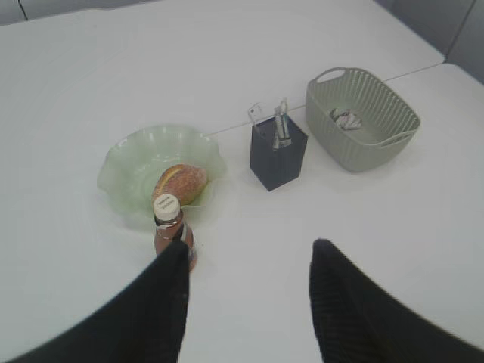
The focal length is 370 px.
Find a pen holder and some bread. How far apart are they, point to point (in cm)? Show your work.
Pen holder: at (279, 155), depth ≈ 62.3 cm
Bread: at (182, 184), depth ≈ 60.8 cm
Gap in the image plane ≈ 16.7 cm
Depth gap = 62.3 − 60.8 = 1.5 cm
Total distance = √(gap in the image plane² + depth gap²) = √(16.7² + 1.5²) = 16.8 cm
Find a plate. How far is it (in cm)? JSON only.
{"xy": [125, 178], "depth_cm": 66.7}
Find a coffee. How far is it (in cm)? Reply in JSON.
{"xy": [175, 235], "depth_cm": 48.9}
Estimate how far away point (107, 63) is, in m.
0.92
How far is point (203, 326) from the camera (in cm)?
53.4
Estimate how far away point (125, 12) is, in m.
1.08
